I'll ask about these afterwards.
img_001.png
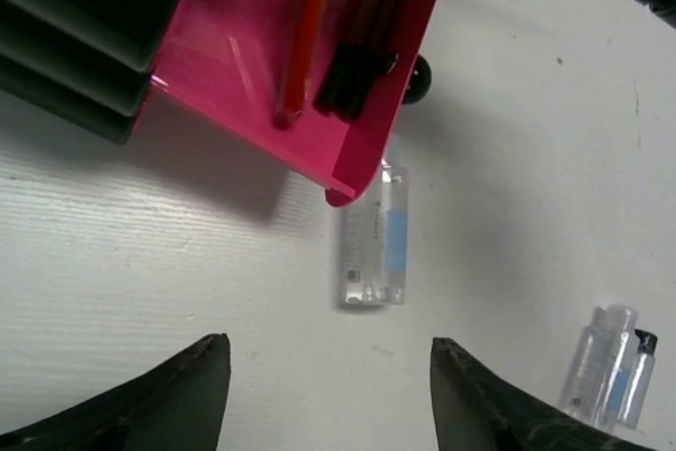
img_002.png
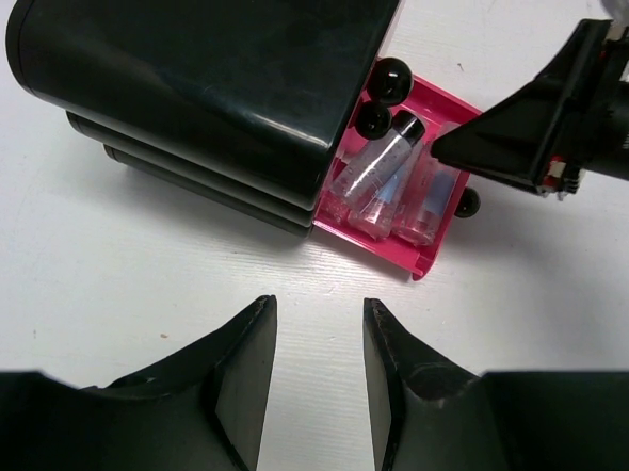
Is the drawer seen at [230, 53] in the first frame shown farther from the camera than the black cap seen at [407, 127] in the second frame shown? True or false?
false
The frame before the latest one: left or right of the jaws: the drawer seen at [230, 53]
left
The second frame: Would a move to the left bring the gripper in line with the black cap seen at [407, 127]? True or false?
false
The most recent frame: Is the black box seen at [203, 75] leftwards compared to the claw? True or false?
true
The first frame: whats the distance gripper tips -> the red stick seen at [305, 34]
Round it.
18 centimeters
